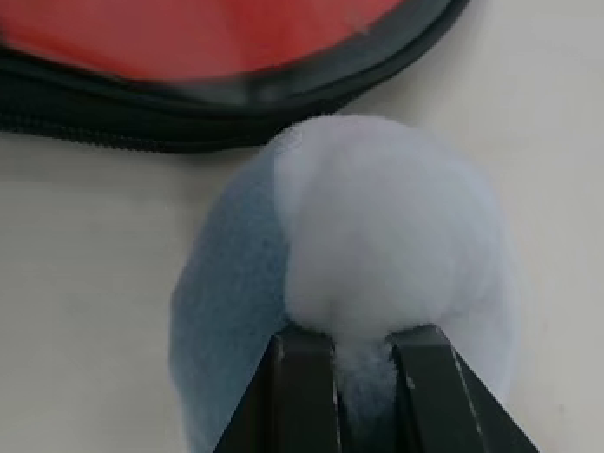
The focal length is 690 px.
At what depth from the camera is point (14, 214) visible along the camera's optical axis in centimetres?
14.7

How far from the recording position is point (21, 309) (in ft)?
0.478

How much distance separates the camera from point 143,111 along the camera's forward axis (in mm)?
159

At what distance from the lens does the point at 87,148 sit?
0.155 metres

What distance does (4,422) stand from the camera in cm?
14.2

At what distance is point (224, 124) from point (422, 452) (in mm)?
115

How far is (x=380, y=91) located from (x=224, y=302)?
0.367ft

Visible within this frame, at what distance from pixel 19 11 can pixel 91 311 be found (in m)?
0.066

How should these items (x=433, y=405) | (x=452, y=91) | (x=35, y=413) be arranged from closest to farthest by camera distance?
(x=433, y=405), (x=35, y=413), (x=452, y=91)

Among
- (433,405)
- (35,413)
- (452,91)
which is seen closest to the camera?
(433,405)

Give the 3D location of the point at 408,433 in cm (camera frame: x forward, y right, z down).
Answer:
(6.9, 1.1, 2.1)

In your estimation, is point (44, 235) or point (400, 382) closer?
point (400, 382)

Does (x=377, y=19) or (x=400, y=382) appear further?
(x=377, y=19)

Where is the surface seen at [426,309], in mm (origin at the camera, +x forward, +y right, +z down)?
(89, 16, 11)

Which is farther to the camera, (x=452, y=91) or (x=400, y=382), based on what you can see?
(x=452, y=91)

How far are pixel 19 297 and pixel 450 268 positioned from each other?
0.097m

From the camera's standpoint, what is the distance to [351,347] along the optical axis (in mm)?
84

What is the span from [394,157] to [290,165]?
0.015 m

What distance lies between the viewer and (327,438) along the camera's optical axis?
0.066 metres

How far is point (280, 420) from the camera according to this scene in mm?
68

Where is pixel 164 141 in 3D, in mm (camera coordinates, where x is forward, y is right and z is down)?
(165, -33, -20)

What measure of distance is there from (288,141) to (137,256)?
67 millimetres

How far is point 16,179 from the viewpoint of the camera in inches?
5.81
